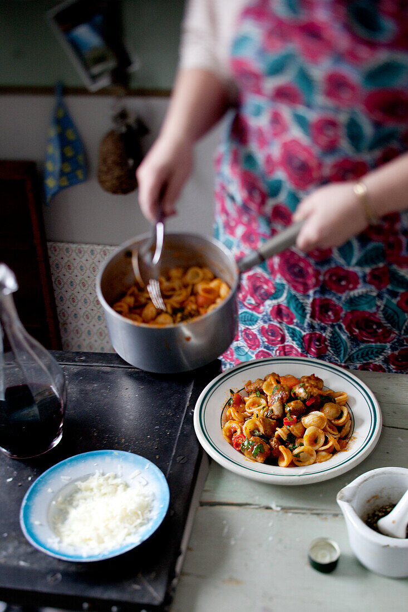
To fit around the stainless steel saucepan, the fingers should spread 179 mm.
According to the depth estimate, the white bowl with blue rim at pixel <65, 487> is 1059 mm from the camera.
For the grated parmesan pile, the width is 123 mm.
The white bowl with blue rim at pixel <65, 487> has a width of 187 mm.
